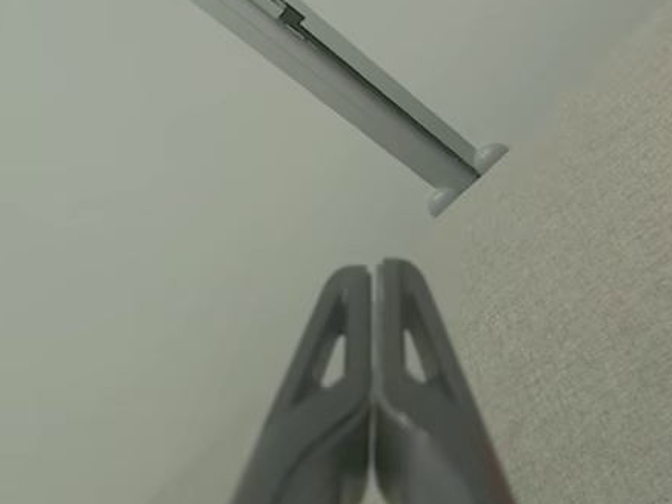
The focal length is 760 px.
estimated depth of the surface at (83, 463) (centimeters)	111.4
measured depth of the surface at (406, 103) (centimeters)	78.8
depth to the surface at (303, 103) (centimeters)	79.5
the surface at (68, 134) distance from viewpoint (centimeters)	82.4
the surface at (259, 175) camera range (centimeters)	84.3
the surface at (231, 366) distance to camera (centimeters)	99.9
the surface at (202, 77) depth from viewpoint (centimeters)	78.4
